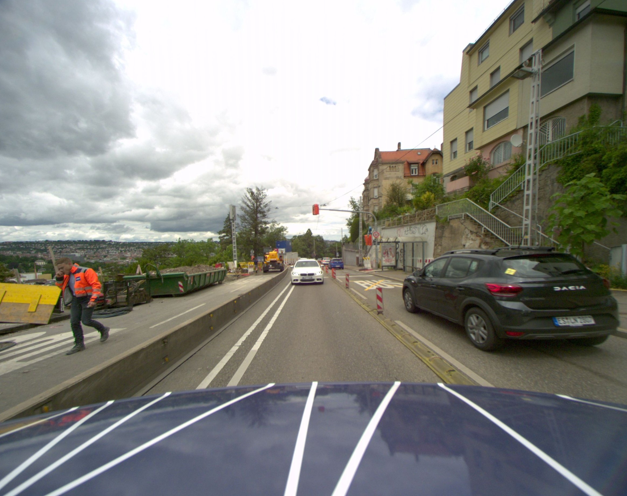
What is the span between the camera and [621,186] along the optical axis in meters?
8.49

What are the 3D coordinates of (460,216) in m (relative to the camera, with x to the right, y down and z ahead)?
(8.67, -1.87, 14.43)

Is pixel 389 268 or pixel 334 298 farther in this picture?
pixel 389 268

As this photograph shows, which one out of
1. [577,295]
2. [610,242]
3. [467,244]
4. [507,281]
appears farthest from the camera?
[467,244]

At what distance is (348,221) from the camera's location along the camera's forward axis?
74484 millimetres

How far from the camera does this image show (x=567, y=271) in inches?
110

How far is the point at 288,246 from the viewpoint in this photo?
192ft

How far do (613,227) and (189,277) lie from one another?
16.7 meters

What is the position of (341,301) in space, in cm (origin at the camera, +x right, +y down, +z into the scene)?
(102, 200, 897)

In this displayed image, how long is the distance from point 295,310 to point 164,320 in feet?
12.5

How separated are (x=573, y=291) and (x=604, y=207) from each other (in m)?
8.26

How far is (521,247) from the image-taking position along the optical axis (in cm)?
1059

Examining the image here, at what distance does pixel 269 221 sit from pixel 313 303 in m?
46.3

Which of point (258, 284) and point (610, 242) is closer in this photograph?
point (610, 242)

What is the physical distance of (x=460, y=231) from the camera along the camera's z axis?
47.2ft

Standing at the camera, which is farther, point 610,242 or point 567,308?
point 610,242

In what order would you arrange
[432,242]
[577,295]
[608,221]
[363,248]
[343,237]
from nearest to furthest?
1. [577,295]
2. [608,221]
3. [432,242]
4. [363,248]
5. [343,237]

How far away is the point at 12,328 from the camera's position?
6330mm

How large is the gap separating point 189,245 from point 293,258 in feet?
86.1

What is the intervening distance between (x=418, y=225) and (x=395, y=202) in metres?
21.9

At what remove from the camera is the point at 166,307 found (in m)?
9.21

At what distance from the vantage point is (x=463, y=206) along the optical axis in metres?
16.5

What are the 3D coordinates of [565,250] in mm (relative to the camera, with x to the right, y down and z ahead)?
(8538, 79, 8228)
